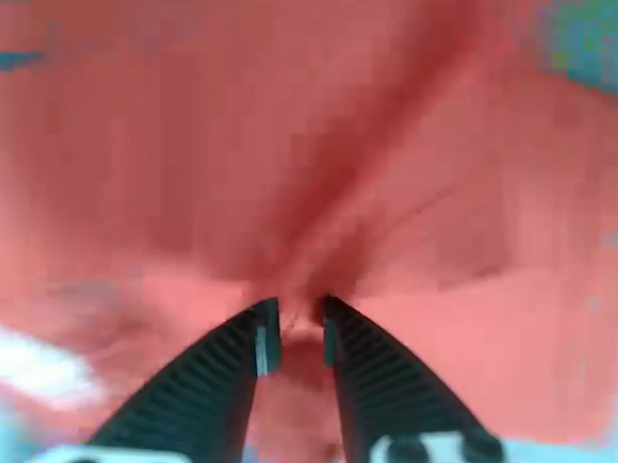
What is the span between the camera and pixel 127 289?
13.8 centimetres

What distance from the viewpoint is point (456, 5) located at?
0.374 ft

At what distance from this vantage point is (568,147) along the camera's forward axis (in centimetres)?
12.7

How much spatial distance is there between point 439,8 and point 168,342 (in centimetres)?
12.1

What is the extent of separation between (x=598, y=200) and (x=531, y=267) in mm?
27

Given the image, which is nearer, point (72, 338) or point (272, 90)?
point (272, 90)

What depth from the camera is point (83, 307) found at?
0.459 feet

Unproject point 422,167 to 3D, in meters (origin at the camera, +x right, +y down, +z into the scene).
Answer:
(0.030, -0.017, 0.123)

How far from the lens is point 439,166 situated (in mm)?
122

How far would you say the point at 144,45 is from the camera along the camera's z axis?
115mm

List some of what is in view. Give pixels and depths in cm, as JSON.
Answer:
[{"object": "red shirt", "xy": [287, 140], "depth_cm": 12.1}]

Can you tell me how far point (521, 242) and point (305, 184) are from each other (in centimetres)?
6.3

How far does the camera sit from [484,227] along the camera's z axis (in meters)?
0.13

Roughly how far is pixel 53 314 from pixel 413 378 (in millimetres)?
110

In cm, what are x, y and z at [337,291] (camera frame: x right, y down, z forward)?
(0.8, 1.8, 13.7)

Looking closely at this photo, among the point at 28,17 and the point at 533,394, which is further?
the point at 533,394

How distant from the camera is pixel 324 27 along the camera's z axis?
4.59 inches

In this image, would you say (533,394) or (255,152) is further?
(533,394)
